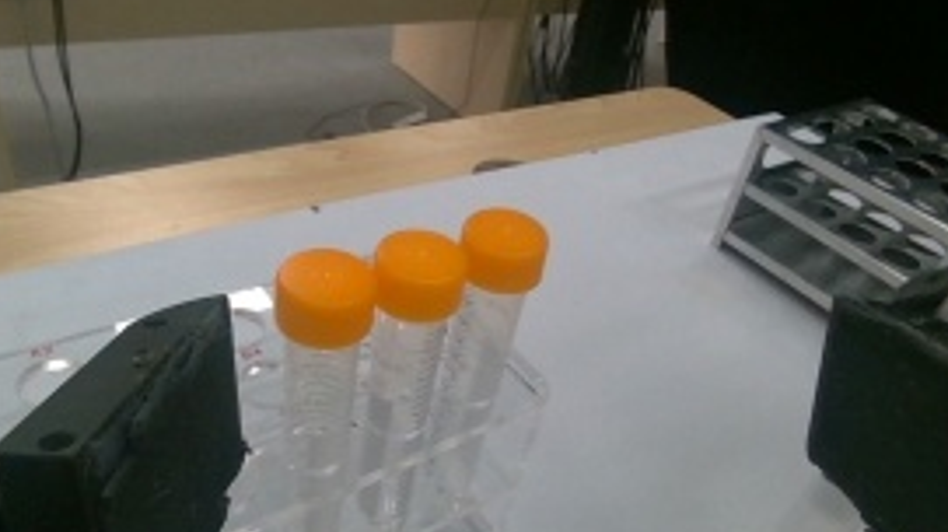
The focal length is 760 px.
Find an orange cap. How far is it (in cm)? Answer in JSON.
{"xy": [327, 281], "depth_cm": 15.3}
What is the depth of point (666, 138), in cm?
52.9
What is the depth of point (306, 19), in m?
1.543
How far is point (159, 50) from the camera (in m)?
2.230
